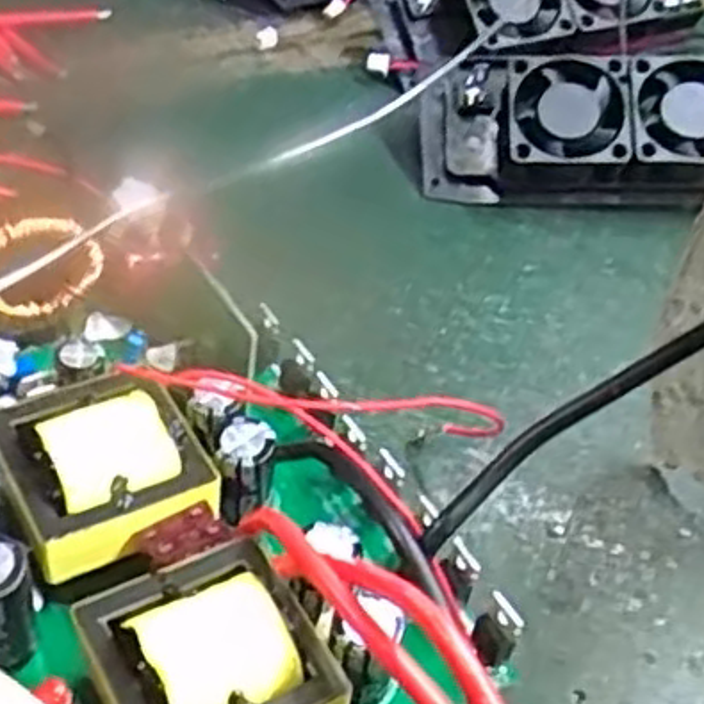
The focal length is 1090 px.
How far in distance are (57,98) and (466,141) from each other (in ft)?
0.533

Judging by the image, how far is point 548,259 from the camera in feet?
1.224

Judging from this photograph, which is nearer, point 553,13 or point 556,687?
point 556,687

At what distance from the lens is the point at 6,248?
0.294 metres

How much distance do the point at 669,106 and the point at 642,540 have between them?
0.163 m

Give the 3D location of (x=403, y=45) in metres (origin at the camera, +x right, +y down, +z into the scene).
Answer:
(0.021, -0.123, 0.442)

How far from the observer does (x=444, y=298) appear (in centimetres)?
35.4

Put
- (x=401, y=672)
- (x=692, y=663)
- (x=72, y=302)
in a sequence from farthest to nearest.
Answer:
(x=72, y=302)
(x=692, y=663)
(x=401, y=672)

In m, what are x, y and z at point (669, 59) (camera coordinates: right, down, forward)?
(0.109, -0.101, 0.383)

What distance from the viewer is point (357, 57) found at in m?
0.459

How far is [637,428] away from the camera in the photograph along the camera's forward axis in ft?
1.055

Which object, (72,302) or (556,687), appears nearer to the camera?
(556,687)

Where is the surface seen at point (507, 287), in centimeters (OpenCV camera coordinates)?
(5.1, -2.1, 36.1)

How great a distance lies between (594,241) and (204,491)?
190mm

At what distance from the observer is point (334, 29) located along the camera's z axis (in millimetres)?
479

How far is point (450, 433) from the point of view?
30.6cm

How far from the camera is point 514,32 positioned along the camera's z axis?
1.432 feet

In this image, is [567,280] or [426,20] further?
[426,20]

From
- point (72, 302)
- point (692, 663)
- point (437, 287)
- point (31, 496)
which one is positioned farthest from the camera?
point (437, 287)

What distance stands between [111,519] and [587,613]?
122 millimetres

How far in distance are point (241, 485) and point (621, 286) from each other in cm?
16.5

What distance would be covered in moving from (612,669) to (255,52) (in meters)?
0.306

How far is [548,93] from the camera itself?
38.4 cm
